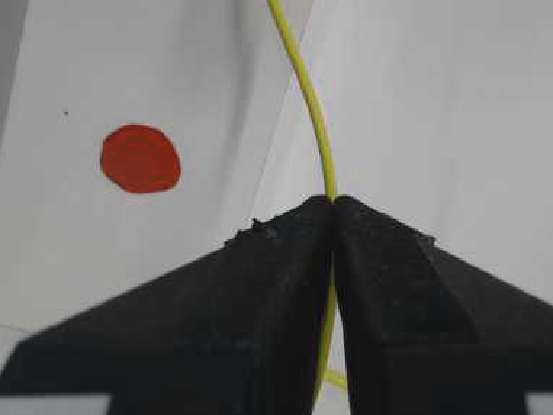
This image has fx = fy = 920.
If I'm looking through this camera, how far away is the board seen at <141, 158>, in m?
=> approximately 0.196m
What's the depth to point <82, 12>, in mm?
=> approximately 185mm
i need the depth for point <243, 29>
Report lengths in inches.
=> approximately 7.3in
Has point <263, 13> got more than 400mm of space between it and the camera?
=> no
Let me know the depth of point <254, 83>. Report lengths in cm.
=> approximately 19.1cm
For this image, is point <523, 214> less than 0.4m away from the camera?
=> yes
